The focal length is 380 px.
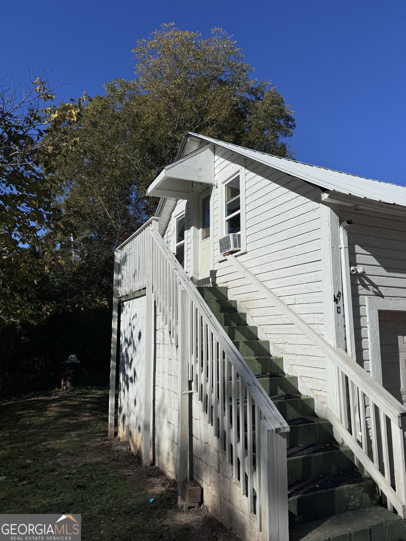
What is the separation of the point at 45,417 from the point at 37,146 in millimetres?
6228

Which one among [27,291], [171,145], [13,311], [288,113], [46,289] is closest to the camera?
[13,311]

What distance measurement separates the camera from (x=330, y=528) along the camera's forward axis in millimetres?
3420

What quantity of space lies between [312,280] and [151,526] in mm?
3438

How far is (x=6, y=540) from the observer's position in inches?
143

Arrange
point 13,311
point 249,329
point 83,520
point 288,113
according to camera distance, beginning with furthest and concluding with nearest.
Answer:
point 288,113 → point 13,311 → point 249,329 → point 83,520

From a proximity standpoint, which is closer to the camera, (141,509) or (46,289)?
(141,509)

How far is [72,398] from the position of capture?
447 inches

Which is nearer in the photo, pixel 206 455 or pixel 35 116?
pixel 206 455

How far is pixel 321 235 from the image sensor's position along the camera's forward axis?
16.3 feet

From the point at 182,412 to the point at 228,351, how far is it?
1.31 meters

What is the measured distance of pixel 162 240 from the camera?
20.4 feet

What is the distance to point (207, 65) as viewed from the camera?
1850 centimetres

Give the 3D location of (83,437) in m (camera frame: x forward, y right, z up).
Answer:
(7.57, -2.35, -3.31)

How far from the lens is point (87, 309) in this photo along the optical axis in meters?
15.0

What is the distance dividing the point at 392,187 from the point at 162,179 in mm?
4722

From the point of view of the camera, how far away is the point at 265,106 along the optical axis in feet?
62.2

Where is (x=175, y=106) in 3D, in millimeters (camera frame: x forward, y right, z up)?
(17547, -1266, 7548)

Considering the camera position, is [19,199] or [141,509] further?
[19,199]

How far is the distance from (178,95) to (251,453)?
56.7 ft

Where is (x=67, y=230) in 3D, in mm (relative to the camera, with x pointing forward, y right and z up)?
(6645, -2348, 688)

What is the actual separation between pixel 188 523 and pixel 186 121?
16.3m

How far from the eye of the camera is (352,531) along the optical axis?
11.0ft
